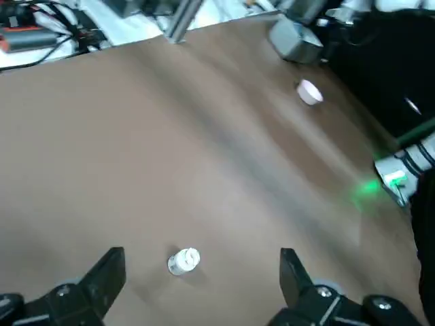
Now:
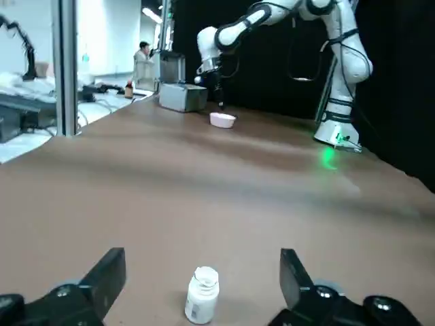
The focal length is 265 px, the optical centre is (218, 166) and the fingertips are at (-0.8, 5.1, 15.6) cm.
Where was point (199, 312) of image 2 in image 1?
[176, 269]
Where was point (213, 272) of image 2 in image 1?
[197, 255]
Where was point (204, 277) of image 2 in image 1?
[188, 257]
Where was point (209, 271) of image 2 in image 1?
[194, 253]
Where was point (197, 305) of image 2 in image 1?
[177, 266]
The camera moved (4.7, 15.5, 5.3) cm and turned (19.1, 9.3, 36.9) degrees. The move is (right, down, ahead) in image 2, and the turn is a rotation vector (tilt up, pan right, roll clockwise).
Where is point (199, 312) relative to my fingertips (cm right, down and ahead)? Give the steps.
Match in image 1: (176, 269)
Lens distortion: small
Corrected for the turn = (176, 269) rotated by (-19.1, -9.3, -36.9) degrees = (240, 410)
Parallax in y = 410 - 312 = 98 px
Pixels from centre = 410 - 166 = 244 px
Depth = (focal length * move down - pixels from centre * move ahead) / parallax = (265 * 15.5 - 244 * 5.3) / 98 = (4107.5 - 1293.2) / 98 = 2814.3 / 98 = 28.7 cm
Right of the camera: about -2.1 cm
Down from the camera: about 16.0 cm
From the fingertips = (right, down, depth) - fingertips = (-2.1, 16.0, 28.7) - (-0.8, 5.1, 15.6) = (-1.3, 10.9, 13.1) cm
Between the fingers? no
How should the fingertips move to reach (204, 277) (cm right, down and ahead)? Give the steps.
Match in image 1: (188, 257)
Lens distortion: small
Corrected for the turn = (188, 257) rotated by (-19.1, -9.3, -36.9) degrees = (242, 384)
Parallax in y = 384 - 277 = 107 px
Pixels from centre = 384 - 166 = 218 px
Depth = (focal length * move down - pixels from centre * move ahead) / parallax = (265 * 15.5 - 218 * 5.3) / 107 = (4107.5 - 1155.4) / 107 = 2952.1 / 107 = 27.6 cm
Right of the camera = (x - centre x) * depth / focal length = (204 - 218) * 27.6 / 265 = -1.5 cm
Down from the camera = (y - centre y) * depth / focal length = (277 - 166) * 27.6 / 265 = 11.6 cm
From the fingertips = (right, down, depth) - fingertips = (-1.5, 11.6, 27.6) - (-0.8, 5.1, 15.6) = (-0.7, 6.5, 12.0) cm
Between the fingers? no
